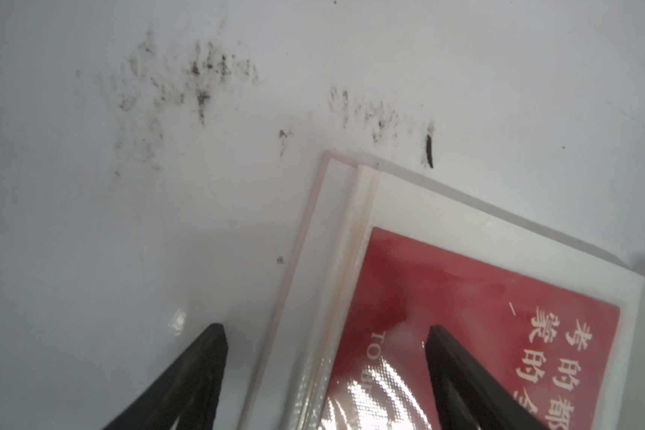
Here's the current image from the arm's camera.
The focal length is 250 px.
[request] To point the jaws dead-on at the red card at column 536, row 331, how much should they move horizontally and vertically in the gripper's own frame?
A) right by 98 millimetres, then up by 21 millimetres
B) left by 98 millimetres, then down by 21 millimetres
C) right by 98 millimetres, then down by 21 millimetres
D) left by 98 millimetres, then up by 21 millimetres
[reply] C
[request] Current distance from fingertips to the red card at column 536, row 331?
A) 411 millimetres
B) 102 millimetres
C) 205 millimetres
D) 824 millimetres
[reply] B
